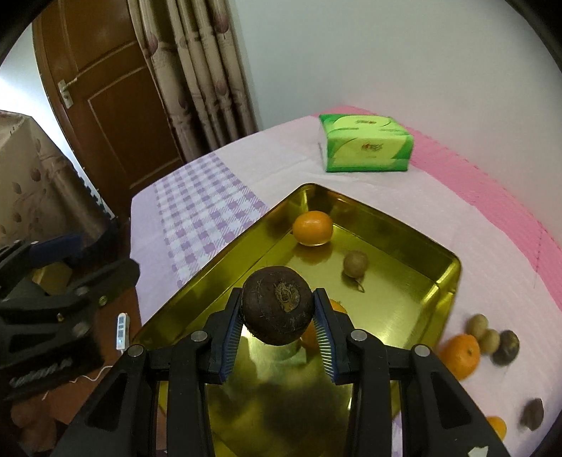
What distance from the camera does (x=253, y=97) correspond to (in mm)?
955

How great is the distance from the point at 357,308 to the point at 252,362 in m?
0.10

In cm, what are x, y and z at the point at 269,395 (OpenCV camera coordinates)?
(-0.9, 13.1, 13.6)

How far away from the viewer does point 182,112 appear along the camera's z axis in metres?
0.86

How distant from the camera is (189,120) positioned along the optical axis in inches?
35.84

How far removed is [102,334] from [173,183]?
2.997 feet

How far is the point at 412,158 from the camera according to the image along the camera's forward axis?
1.044ft

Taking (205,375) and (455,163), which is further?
(455,163)

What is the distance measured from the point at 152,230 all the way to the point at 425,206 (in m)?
0.38

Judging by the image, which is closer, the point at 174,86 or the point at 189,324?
the point at 189,324

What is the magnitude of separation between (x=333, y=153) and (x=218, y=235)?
18.8 centimetres

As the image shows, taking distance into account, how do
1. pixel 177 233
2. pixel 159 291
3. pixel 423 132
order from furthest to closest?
pixel 423 132 > pixel 177 233 > pixel 159 291

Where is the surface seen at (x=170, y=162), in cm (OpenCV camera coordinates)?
(-64.1, -39.1, 112.0)

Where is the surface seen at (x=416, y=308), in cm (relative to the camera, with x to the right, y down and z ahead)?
(12.4, 7.1, 16.4)

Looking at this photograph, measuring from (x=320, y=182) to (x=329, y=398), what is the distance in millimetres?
259

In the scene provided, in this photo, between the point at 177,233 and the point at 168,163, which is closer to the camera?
the point at 177,233

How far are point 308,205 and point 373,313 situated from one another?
0.13 m

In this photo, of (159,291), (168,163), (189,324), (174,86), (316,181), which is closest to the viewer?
(189,324)

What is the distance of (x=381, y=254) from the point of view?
20.6cm

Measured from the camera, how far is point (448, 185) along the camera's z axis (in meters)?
0.27

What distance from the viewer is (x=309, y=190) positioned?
8.76 inches

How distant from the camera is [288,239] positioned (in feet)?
0.77

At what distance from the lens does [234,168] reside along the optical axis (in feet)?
1.17
